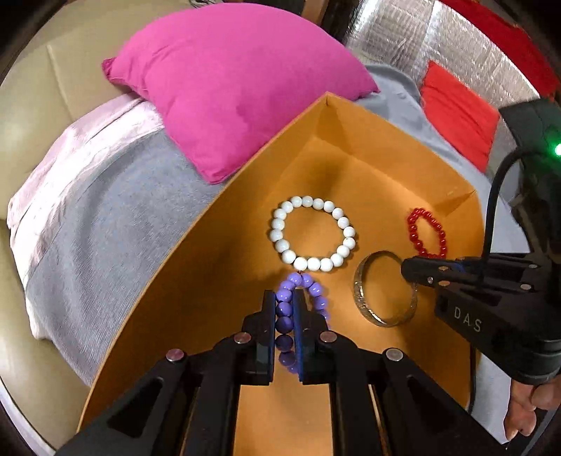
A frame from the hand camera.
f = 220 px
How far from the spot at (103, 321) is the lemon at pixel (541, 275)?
Not in view
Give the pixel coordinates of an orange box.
(372, 168)
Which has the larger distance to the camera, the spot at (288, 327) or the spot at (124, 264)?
The spot at (124, 264)
